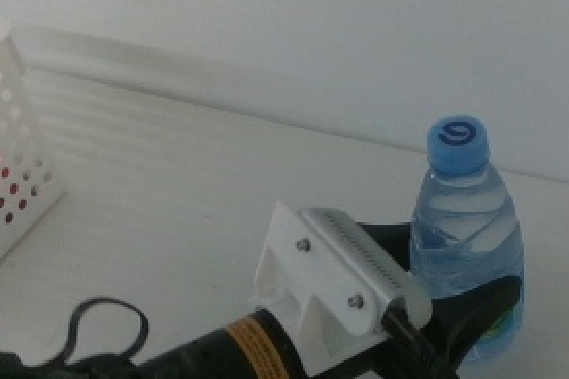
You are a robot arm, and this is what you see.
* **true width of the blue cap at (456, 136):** 0.029 meters
